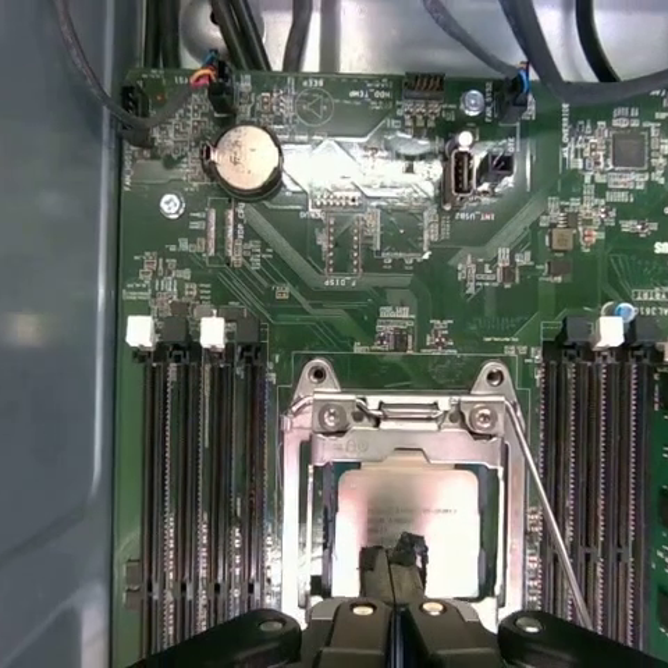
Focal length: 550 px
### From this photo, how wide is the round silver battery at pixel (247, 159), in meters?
My estimate is 0.024 meters.

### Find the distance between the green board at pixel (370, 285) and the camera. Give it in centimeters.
I'd estimate 17.5 centimeters.

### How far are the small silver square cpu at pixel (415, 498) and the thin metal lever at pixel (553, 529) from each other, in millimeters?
About 47 millimeters.

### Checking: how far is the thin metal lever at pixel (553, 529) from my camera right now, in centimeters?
That's 17.4 centimeters.

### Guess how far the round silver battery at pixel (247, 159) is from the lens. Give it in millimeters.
168 millimeters from the camera.

